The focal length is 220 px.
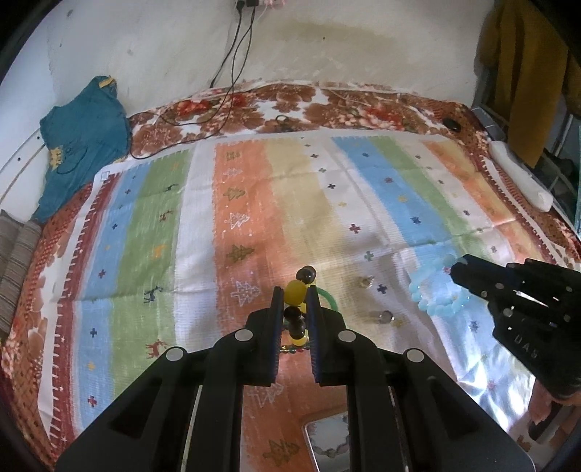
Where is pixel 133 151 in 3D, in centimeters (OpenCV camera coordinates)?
(-50.2, -27.5, 52.4)

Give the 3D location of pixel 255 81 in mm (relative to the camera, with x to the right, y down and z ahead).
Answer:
(-153, -612, 696)

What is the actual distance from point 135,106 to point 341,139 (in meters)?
0.839

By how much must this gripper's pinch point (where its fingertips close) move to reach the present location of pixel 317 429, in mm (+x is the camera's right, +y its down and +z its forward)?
(26, 181, 55)

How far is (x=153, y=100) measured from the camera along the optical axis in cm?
63.6

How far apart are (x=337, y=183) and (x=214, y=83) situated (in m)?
0.666

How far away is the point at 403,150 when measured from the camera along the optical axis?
0.575 m

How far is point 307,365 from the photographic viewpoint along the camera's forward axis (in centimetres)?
24.2

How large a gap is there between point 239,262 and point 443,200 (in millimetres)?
474

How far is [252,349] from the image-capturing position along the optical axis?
71 millimetres

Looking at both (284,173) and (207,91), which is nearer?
(284,173)

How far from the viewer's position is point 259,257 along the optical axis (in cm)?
33.1

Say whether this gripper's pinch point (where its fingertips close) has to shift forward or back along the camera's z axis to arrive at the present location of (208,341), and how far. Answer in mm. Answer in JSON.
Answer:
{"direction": "forward", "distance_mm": 116}

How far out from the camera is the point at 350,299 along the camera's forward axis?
295mm

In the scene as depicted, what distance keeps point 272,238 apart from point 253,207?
0.078m

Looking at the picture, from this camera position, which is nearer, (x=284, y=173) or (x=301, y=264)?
(x=301, y=264)

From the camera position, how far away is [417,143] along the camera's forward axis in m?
0.619

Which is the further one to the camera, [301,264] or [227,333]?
[301,264]

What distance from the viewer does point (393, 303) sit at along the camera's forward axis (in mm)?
288

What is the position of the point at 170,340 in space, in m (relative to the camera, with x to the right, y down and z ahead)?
(-0.164, 0.133, 0.241)

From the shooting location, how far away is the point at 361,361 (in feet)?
0.199

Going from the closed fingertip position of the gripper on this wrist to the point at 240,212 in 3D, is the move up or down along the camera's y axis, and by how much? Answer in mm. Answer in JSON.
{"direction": "up", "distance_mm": 83}

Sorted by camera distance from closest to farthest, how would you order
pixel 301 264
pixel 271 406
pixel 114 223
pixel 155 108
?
pixel 271 406, pixel 301 264, pixel 114 223, pixel 155 108

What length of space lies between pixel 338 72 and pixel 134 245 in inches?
36.12

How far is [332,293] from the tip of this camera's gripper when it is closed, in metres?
0.182

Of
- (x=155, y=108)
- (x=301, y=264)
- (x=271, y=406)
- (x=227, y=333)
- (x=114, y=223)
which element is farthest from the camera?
(x=155, y=108)

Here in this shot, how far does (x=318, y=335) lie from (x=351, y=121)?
744 millimetres
